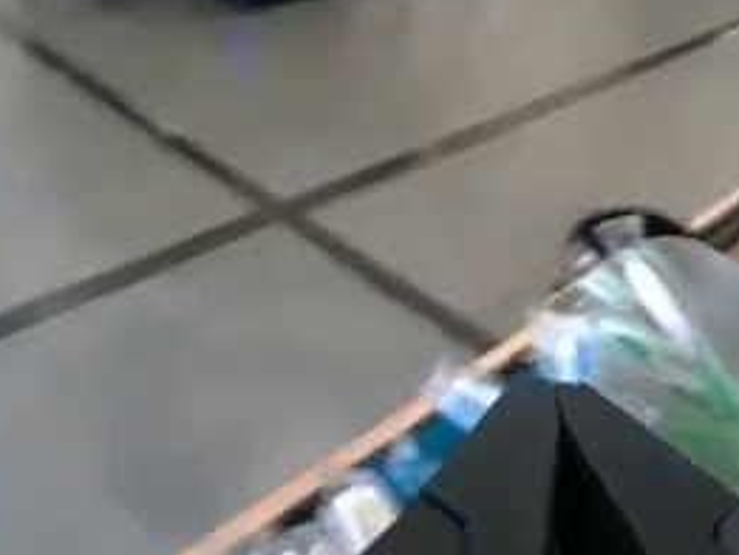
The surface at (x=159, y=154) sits 256 cm from the camera.
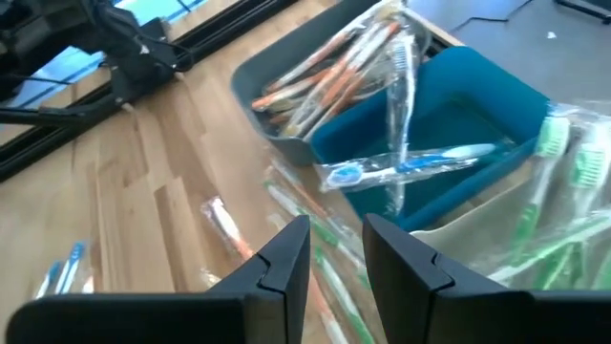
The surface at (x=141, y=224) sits 40 cm from the camera.
